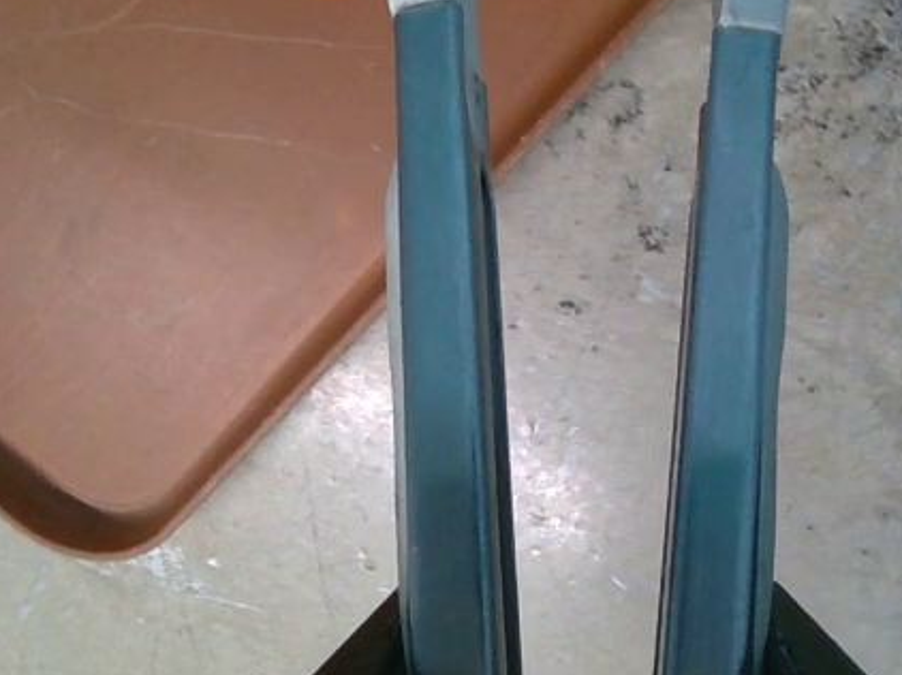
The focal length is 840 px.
From the hand camera's perspective, the brown tray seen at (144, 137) is offset from the gripper centerline by 2 cm up.
The forward distance from the fingertips along the tool axis to the brown tray is 13 cm.
For alignment with the brown tray, the direction of travel is left.
